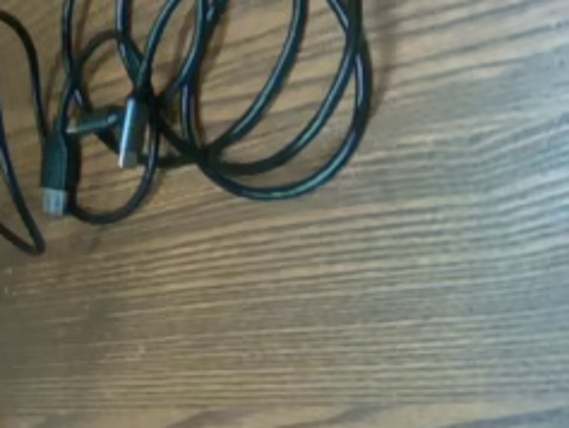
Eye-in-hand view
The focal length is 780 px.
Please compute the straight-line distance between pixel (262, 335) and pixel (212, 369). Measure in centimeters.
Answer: It comes to 3.1 cm.
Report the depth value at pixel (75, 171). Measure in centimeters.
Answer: That's 36.8 cm.
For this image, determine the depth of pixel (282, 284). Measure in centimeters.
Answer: The camera is 31.8 cm from pixel (282, 284).
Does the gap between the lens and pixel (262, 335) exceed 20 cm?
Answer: Yep
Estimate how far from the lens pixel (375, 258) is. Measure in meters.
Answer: About 0.297 m.
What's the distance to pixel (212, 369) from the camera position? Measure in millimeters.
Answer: Somewhere near 337 mm.
